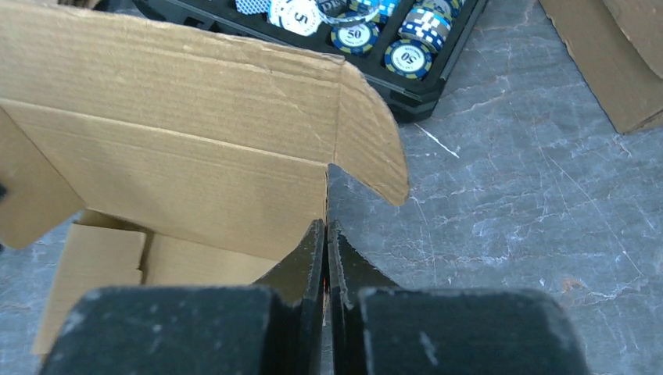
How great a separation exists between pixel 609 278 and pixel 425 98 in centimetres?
20.4

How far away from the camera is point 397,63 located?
0.28 metres

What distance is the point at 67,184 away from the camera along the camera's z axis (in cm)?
20.7

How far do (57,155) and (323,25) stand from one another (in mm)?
221

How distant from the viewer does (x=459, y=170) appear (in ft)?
0.99

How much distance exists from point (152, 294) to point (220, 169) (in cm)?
14.2

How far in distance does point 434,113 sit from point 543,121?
0.331 ft

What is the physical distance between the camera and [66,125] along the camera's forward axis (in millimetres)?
166

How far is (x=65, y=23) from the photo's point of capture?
124 mm

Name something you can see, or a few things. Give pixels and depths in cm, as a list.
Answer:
- table [508,187]: 29.5 cm

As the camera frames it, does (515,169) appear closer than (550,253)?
No

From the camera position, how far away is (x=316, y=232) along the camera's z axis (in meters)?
0.12

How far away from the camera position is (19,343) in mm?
276

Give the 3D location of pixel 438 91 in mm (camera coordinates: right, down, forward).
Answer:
(86, -77, 267)

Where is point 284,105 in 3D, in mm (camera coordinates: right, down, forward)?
(-17, -32, 129)

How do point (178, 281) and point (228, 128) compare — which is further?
point (178, 281)

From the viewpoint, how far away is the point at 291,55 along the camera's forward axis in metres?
0.11

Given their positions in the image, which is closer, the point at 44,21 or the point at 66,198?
the point at 44,21
